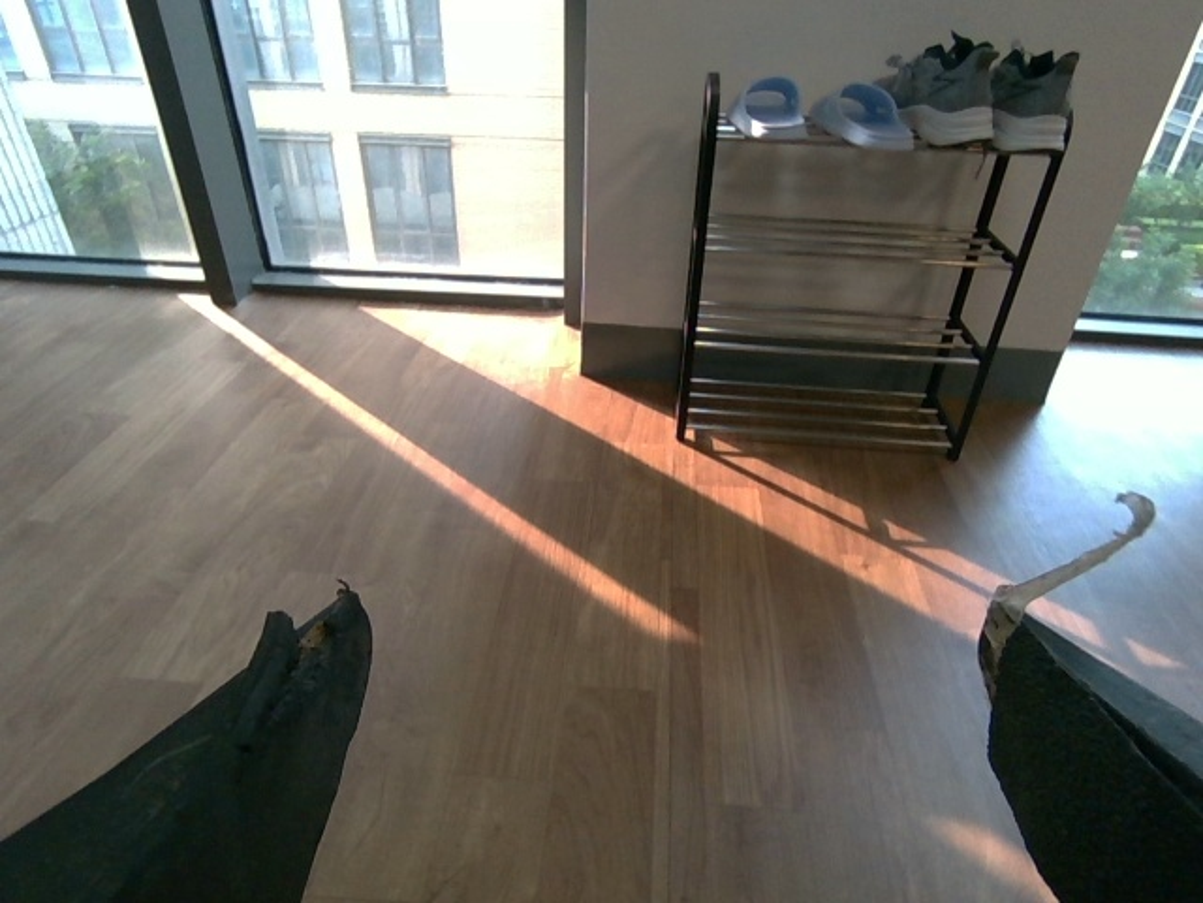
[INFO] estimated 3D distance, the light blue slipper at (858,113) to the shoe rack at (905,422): 52.4 cm
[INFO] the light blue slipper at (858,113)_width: 12.2 cm
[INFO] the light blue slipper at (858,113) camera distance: 101.7 cm
